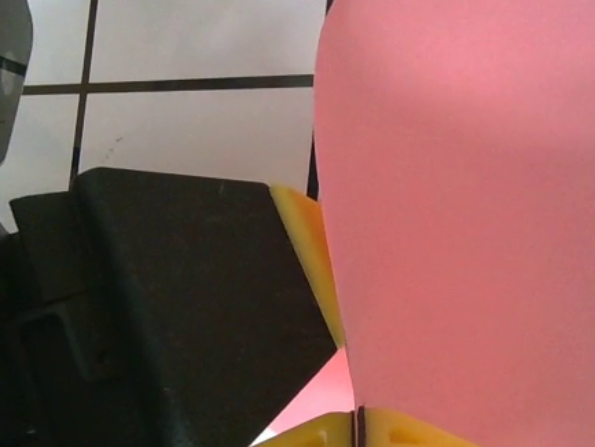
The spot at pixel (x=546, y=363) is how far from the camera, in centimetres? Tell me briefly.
The depth of the spot at pixel (x=546, y=363) is 12.8 centimetres.
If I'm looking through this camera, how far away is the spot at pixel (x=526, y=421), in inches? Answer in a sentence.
Relative to the camera, the spot at pixel (x=526, y=421) sits at a depth of 5.1 inches.
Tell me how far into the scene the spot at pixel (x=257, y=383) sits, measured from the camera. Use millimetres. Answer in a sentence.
The distance between the lens and the spot at pixel (x=257, y=383) is 96 millimetres.
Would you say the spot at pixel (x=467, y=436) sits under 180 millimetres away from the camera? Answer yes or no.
Yes
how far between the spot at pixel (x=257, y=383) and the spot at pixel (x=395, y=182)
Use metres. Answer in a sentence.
Measured point to point, the spot at pixel (x=257, y=383) and the spot at pixel (x=395, y=182) are 0.076 metres apart.
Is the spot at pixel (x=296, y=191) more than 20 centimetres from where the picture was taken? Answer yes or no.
No
